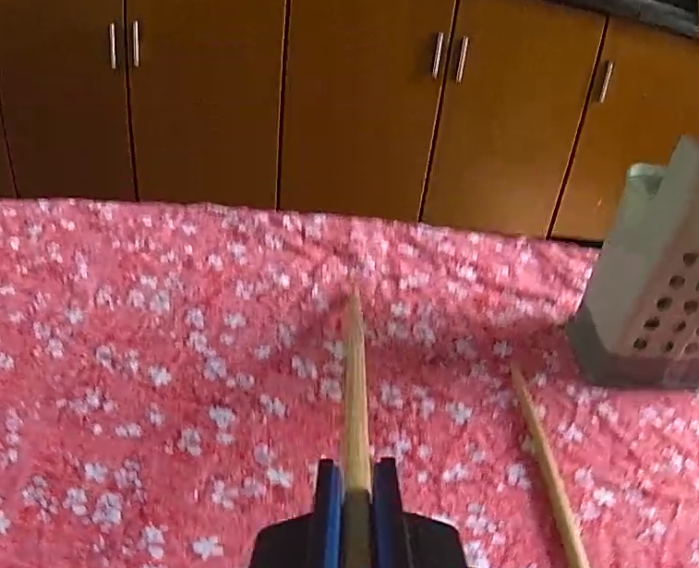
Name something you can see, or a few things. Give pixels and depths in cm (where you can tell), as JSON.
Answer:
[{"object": "red flowered tablecloth", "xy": [36, 457], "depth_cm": 20.8}, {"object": "wooden chopstick", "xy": [355, 383]}, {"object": "cloth", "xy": [474, 478], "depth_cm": 22.7}]

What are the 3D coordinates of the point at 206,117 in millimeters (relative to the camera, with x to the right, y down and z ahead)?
(-346, -408, 1313)

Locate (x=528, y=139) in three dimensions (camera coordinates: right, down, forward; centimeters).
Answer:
(45.5, -37.5, 137.5)

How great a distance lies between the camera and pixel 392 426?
0.812 ft

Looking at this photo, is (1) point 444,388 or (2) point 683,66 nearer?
(1) point 444,388

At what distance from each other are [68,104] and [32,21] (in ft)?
0.796

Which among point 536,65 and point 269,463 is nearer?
point 269,463

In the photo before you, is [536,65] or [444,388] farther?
[536,65]

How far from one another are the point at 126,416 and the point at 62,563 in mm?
76

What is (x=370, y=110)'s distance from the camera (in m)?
1.324

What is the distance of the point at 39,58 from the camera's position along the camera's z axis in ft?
3.841

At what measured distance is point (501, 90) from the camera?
129.5 centimetres

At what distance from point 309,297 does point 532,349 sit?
12.6 cm

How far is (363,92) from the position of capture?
4.250ft

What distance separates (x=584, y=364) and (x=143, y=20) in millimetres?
1238

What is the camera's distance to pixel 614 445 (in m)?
0.248

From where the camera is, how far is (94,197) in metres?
1.421

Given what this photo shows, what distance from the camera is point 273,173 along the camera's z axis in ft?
4.646
